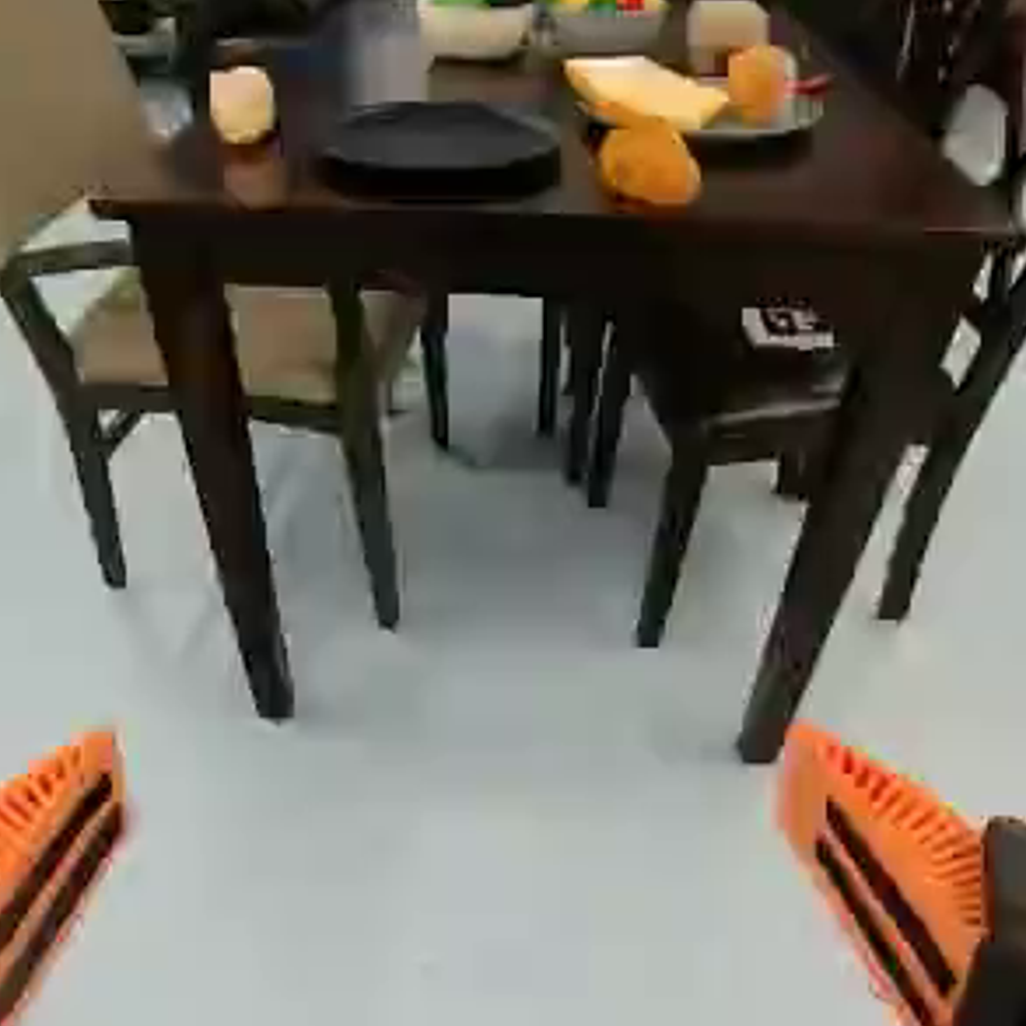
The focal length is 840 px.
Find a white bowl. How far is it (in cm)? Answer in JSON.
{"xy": [463, 33], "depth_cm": 105.9}
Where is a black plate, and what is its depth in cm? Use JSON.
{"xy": [509, 162], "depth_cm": 73.7}
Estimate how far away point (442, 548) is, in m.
1.47
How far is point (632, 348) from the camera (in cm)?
118.3
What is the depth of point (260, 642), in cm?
108.4
